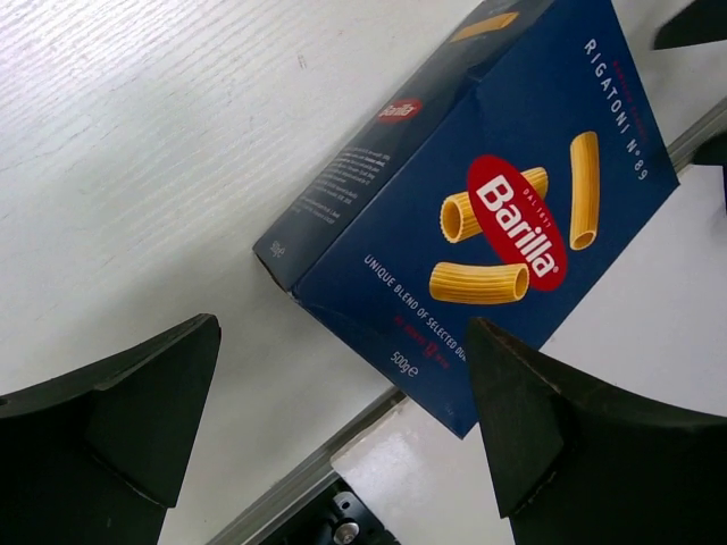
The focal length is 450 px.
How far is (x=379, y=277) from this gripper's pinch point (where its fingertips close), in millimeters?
47

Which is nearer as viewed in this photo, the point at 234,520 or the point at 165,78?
the point at 165,78

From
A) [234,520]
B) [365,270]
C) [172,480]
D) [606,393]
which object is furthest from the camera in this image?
[234,520]

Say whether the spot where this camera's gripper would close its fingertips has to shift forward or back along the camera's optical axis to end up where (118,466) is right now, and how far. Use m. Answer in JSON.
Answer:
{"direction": "back", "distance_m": 0.060}

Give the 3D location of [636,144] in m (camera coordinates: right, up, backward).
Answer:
(0.148, 0.069, -0.232)

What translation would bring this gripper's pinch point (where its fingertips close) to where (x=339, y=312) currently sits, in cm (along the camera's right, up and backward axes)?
(-0.1, 0.2, -3.7)

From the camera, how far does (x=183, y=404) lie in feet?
0.40

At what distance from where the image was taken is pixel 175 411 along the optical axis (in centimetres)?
11.6

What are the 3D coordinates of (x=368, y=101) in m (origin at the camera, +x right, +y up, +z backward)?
(0.007, 0.096, -0.243)

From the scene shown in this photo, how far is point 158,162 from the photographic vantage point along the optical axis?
0.692 ft

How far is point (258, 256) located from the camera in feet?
0.75

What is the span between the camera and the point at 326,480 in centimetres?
31.3

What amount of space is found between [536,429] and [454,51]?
0.637ft

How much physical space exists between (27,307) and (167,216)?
3.00 inches

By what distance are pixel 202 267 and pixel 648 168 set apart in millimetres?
246

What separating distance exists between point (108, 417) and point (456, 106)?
0.17m

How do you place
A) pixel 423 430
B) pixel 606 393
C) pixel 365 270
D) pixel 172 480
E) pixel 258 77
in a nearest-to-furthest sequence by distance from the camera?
pixel 606 393 < pixel 172 480 < pixel 365 270 < pixel 258 77 < pixel 423 430

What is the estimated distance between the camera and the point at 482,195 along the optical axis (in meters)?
0.20

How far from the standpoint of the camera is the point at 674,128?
34.6 cm

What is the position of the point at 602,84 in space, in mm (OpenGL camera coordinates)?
(118, 91, -210)

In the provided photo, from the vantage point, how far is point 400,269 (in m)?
0.19

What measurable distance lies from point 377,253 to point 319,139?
0.09 m

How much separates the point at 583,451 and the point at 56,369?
23.9cm

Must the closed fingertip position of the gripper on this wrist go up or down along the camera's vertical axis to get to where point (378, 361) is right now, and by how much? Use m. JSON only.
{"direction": "down", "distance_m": 0.022}

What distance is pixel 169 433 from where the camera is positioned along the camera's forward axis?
0.370 ft

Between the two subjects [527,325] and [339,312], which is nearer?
[339,312]

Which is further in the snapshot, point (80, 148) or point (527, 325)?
point (527, 325)
